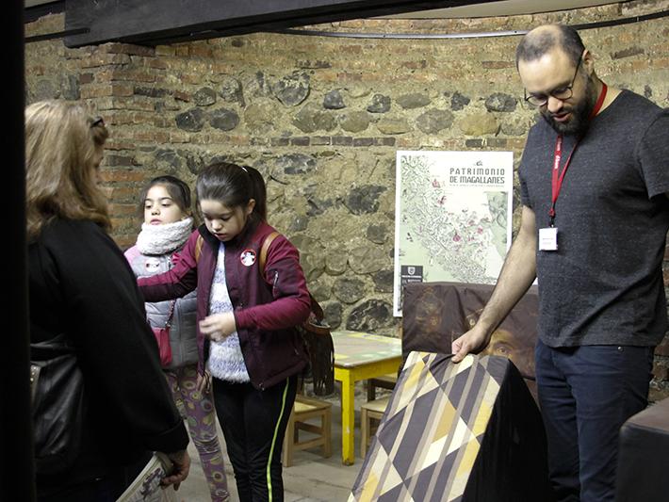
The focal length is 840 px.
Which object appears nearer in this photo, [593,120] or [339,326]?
[593,120]

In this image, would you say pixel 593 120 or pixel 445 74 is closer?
pixel 593 120

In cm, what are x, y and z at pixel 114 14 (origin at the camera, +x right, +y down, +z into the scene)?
(-124, -133, 470)

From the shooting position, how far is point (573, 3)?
4715 millimetres

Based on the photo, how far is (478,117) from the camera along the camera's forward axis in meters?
5.29

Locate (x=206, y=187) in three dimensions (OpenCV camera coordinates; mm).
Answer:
(-421, -208, 2754)

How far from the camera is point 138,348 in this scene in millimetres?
1605

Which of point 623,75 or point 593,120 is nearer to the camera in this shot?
point 593,120

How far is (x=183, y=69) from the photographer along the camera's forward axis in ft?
17.0

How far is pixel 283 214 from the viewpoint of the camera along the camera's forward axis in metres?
5.47

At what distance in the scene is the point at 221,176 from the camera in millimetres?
2768

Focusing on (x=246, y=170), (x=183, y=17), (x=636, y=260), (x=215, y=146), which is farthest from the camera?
(x=215, y=146)

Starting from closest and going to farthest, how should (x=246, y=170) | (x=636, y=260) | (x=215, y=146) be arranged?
(x=636, y=260) → (x=246, y=170) → (x=215, y=146)

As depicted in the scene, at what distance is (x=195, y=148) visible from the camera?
17.3 ft

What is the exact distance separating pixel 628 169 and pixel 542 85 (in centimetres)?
31

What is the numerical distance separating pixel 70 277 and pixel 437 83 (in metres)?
4.19

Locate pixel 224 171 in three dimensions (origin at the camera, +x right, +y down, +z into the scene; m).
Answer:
(-0.37, -0.26, 2.78)

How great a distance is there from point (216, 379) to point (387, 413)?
762 mm

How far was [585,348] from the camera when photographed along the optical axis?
82.6 inches

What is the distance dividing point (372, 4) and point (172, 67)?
190 cm

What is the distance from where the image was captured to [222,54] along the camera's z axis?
5312 millimetres

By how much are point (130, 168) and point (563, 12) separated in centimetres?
273

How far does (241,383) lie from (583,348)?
1142 mm
